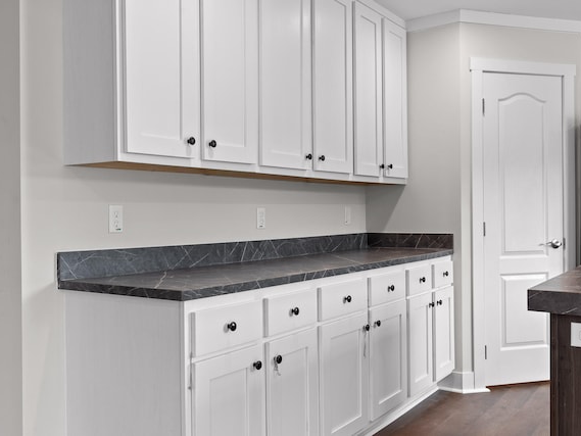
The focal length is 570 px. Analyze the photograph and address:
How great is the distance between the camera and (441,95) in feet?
12.4

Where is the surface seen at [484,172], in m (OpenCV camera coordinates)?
(1.28, -0.30, 3.76)

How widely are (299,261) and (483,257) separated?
59.1 inches

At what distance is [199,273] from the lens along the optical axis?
2.34 metres

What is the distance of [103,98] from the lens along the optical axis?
202 centimetres

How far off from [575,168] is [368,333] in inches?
83.6

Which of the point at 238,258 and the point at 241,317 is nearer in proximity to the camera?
the point at 241,317

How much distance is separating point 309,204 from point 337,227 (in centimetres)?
37

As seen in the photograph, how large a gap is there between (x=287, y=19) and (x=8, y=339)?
186 cm

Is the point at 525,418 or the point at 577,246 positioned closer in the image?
the point at 525,418

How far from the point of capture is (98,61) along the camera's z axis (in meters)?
2.03

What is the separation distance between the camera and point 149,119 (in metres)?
2.05

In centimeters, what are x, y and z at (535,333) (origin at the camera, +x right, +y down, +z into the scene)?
(164, 77, 382)

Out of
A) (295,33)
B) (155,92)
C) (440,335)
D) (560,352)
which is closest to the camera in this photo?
(560,352)

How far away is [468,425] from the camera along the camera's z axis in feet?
10.1

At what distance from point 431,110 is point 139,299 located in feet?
8.63

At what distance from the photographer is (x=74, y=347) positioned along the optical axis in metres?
2.09

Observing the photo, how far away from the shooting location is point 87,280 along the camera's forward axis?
2.09m

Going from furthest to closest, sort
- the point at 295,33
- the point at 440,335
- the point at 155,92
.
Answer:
1. the point at 440,335
2. the point at 295,33
3. the point at 155,92

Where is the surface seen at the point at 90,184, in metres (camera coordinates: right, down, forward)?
(-0.79, -0.13, 2.23)

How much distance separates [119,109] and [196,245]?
0.86 meters

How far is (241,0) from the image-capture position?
2.46 metres
